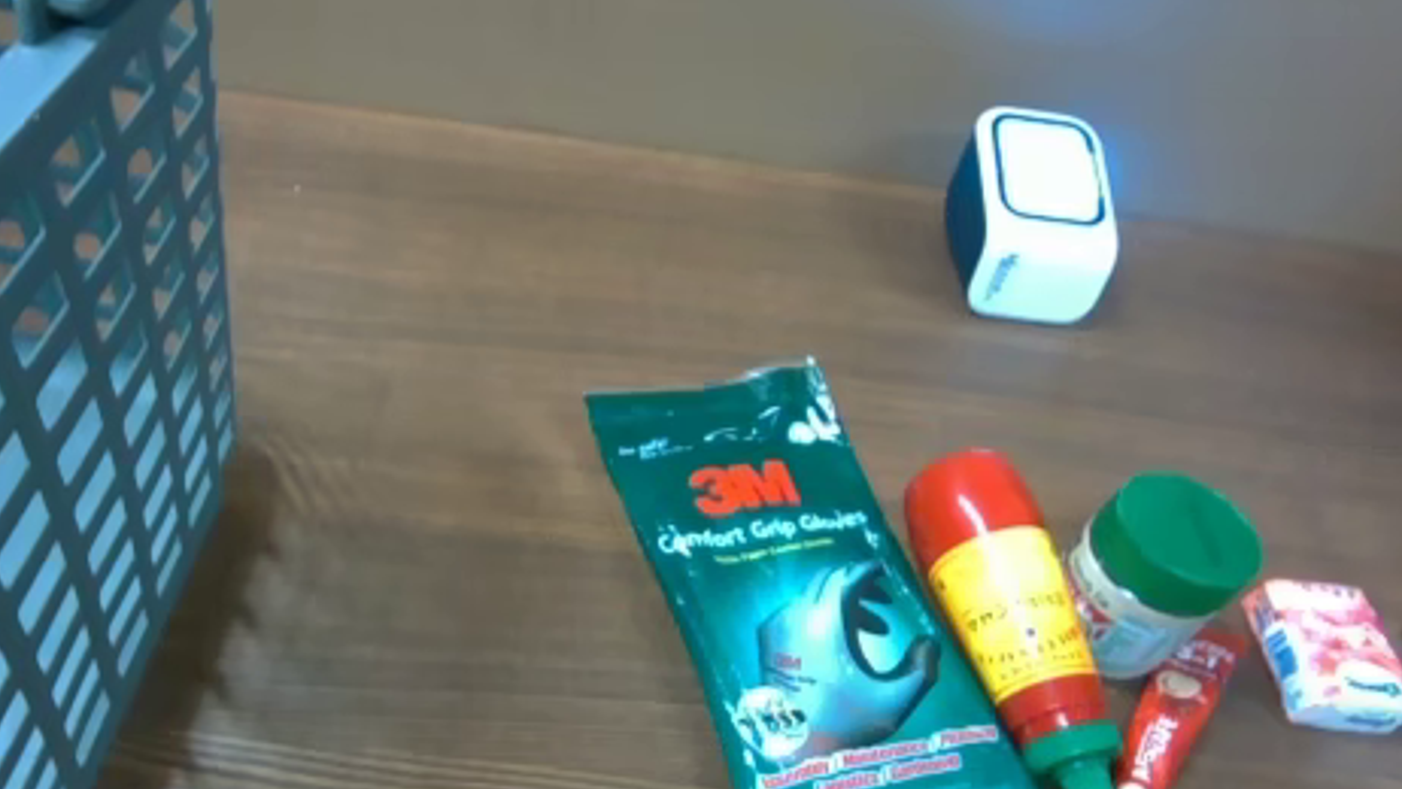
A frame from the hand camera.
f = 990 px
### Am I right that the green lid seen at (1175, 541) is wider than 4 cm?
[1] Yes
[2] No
1

